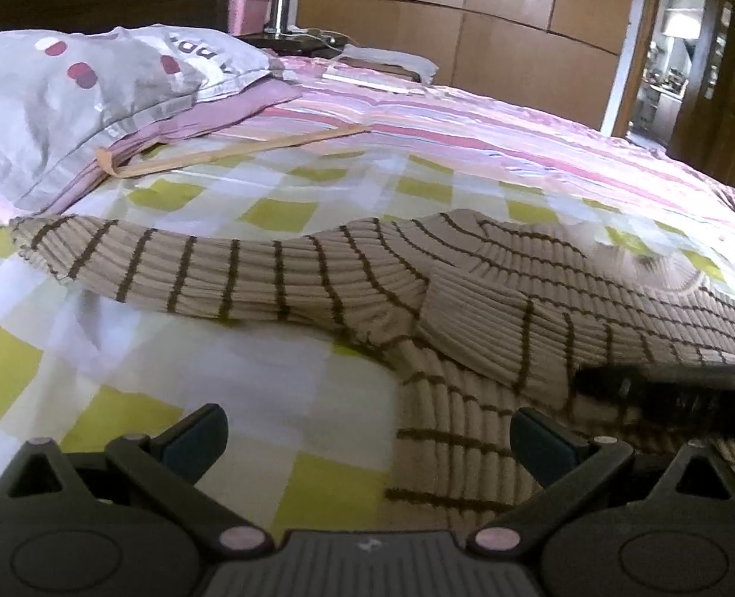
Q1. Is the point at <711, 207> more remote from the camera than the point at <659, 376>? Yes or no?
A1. yes

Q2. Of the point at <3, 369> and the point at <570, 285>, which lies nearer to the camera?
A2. The point at <3, 369> is nearer.

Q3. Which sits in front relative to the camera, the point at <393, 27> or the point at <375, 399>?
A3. The point at <375, 399> is closest.

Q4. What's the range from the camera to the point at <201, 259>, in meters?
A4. Looks like 0.228m.

